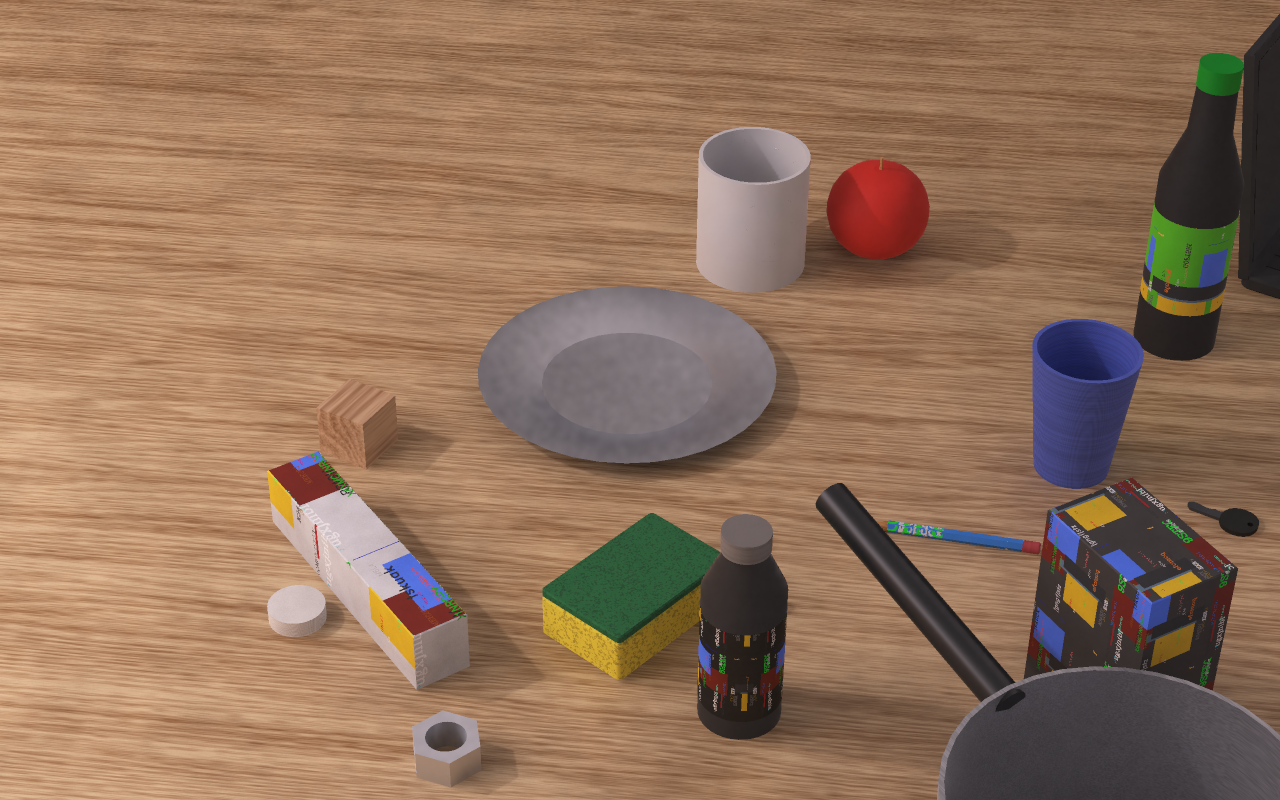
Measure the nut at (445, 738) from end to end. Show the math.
Physical span ≈ 4.8 cm
Endpoints: (443, 711), (450, 787)
Span in pixels = √((450 - 443)² + (787 - 711)²) = 76 px
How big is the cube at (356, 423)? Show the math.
Physical span ≈ 6.3 cm
Endpoints: (316, 408), (397, 438)
Span in pixels = √((397 - 316)² + (438 - 408)²) = 86 px
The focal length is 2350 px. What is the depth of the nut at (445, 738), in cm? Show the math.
Depth = focal length × physical span / span in pixels = 2350 × 4.8 / 76 = 148.4 cm
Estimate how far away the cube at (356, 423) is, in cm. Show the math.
Depth = focal length × physical span / span in pixels = 2350 × 6.3 / 86 = 172.2 cm
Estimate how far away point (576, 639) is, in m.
1.469
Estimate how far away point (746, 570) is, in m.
1.354
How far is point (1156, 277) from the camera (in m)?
1.706
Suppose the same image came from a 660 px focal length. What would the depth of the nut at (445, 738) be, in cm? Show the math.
Depth = focal length × physical span / span in pixels = 660 × 4.8 / 76 = 41.7 cm
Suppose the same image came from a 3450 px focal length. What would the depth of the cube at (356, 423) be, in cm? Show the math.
Depth = focal length × physical span / span in pixels = 3450 × 6.3 / 86 = 252.7 cm
